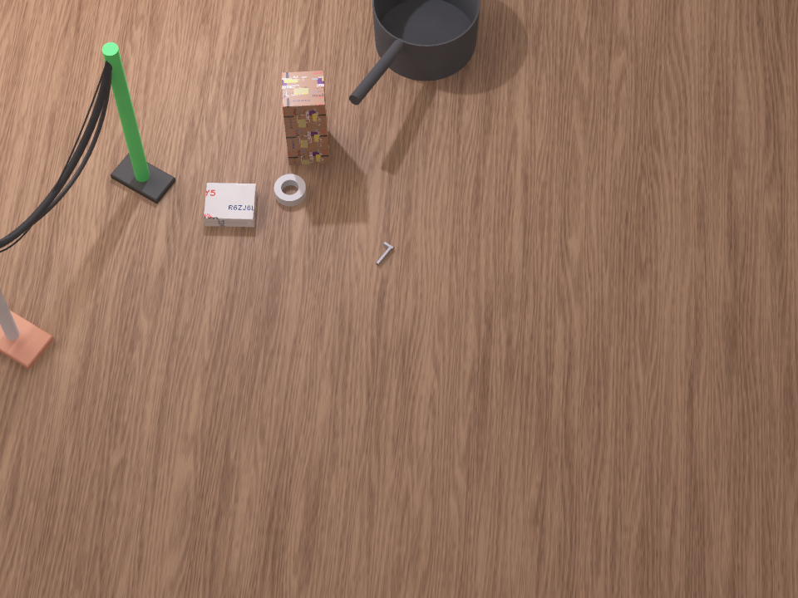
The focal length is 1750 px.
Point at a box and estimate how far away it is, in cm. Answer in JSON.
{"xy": [305, 117], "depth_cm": 308.5}
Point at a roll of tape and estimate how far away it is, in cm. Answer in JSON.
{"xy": [287, 182], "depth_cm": 319.1}
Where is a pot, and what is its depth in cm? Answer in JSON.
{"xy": [421, 39], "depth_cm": 334.7}
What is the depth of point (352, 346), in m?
3.050
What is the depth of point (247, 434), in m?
2.974
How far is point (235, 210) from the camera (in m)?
3.144
